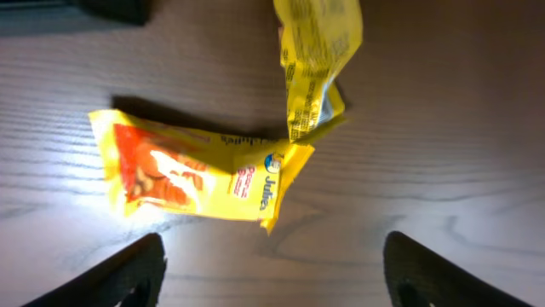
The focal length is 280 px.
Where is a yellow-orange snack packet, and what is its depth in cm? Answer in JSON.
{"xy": [196, 171], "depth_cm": 15.1}
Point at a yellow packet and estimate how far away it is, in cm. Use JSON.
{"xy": [322, 31], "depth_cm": 13.3}
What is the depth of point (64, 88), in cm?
15.1
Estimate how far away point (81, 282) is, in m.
0.064
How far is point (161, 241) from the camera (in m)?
0.096
